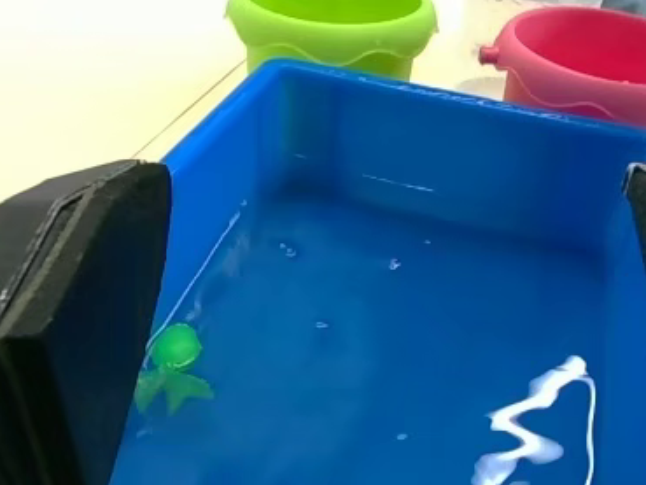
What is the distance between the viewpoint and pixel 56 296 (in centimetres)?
6.2

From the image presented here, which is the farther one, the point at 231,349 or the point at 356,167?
the point at 356,167

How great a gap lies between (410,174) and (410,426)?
137mm

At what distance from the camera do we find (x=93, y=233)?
69mm

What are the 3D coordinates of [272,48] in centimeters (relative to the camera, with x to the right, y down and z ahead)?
(-2.5, -9.7, 34.4)

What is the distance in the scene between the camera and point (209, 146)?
0.266 metres

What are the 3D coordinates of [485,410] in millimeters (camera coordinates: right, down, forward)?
(57, 59, 241)

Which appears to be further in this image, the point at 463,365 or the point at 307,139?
the point at 307,139

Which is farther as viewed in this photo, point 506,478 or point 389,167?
point 389,167

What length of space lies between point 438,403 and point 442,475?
0.030m

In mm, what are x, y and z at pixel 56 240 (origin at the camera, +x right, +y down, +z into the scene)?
(-25, 0, 67)

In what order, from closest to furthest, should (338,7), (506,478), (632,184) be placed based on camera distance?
(632,184) → (506,478) → (338,7)

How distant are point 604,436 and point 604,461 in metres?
0.010

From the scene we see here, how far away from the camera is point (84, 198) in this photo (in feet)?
0.240

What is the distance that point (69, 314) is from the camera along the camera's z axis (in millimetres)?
63

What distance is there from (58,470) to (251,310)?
0.695 ft

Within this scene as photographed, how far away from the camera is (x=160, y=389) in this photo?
0.240 meters

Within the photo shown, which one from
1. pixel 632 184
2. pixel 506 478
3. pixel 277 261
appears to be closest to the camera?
pixel 632 184

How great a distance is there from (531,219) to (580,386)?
9.5 cm

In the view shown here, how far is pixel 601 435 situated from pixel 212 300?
6.06 inches

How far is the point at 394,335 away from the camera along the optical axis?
10.71 inches

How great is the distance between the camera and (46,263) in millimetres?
65

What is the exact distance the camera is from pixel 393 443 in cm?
23.0
